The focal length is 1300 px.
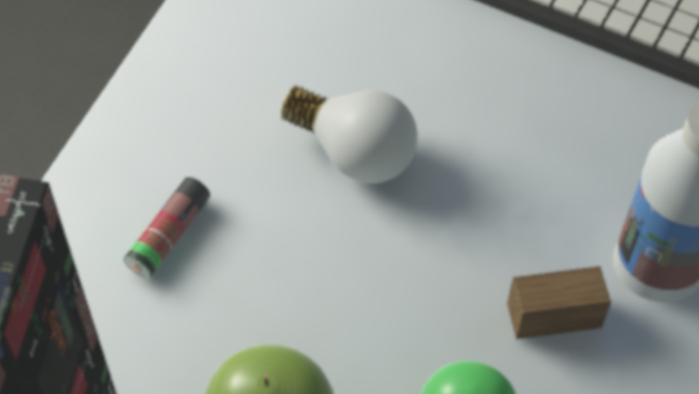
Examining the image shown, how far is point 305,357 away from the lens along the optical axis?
72.1 centimetres

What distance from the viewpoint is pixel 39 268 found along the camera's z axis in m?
0.49

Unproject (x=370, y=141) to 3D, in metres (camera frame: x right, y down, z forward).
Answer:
(0.013, -0.034, 0.810)

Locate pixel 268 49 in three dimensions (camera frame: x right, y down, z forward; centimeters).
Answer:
(-5.7, -10.4, 91.8)

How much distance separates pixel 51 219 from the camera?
0.50 meters

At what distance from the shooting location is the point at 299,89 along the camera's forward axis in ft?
2.77

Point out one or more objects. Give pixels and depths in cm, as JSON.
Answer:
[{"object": "battery", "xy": [167, 227], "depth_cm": 81.1}, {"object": "bulb", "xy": [357, 130], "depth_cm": 81.1}]

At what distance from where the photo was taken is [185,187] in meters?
0.83

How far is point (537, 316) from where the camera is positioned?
772 millimetres

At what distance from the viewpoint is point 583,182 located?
0.86 metres

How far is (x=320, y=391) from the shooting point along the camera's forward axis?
2.320 ft

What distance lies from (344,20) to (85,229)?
9.60 inches
